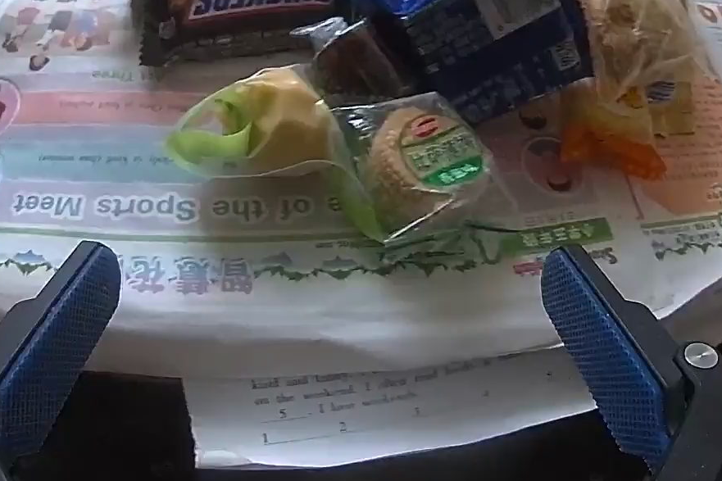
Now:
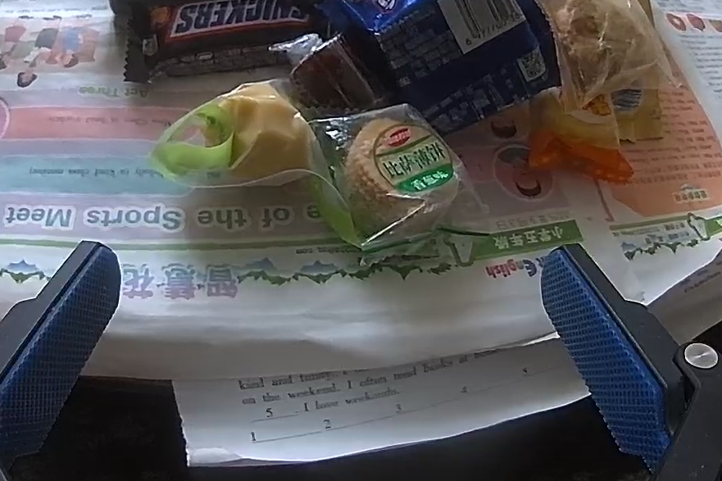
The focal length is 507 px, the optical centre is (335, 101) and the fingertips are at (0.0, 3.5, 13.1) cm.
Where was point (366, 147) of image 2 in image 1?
[392, 138]
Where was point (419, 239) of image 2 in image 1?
[444, 235]
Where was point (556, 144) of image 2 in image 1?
[587, 137]
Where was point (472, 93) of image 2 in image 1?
[502, 82]
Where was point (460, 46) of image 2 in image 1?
[491, 32]
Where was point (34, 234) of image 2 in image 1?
[43, 223]
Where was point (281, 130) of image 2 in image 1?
[302, 118]
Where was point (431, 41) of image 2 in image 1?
[461, 26]
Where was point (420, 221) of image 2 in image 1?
[447, 217]
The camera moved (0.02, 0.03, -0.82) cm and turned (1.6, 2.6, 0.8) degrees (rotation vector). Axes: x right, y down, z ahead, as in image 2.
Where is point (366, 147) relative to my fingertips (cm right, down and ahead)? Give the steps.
Same point in image 1: (392, 138)
Lens distortion: small
Without the rotation = (392, 138) rotated by (-1.6, -2.6, -0.8) degrees = (370, 151)
Disparity in x = 370 - 366 = 4 px, too small to triangulate
Depth by eye ≈ 15.4 cm
Right of the camera = (x - centre x) × depth / focal length = (366 - 335) × 15.4 / 507 = 0.9 cm
Down from the camera = (y - centre y) × depth / focal length = (147 - 101) × 15.4 / 507 = 1.4 cm
Offset = (right, down, depth) - fingertips = (0.9, 1.4, 15.4) - (0.0, 3.5, 13.1) = (0.9, -2.1, 2.3) cm
Between the fingers? no
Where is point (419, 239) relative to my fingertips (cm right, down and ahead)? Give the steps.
Same point in image 1: (444, 235)
Lens distortion: small
Without the rotation = (444, 235) rotated by (-1.6, -2.6, -0.8) degrees = (423, 248)
Disparity in y = 248 - 239 = 9 px, too small to triangulate
Depth by eye ≈ 16.5 cm
Right of the camera ≈ 2.8 cm
Down from the camera ≈ 4.7 cm
Offset = (right, down, depth) - fingertips = (2.8, 4.7, 16.5) - (0.0, 3.5, 13.1) = (2.8, 1.2, 3.4) cm
Between the fingers? no
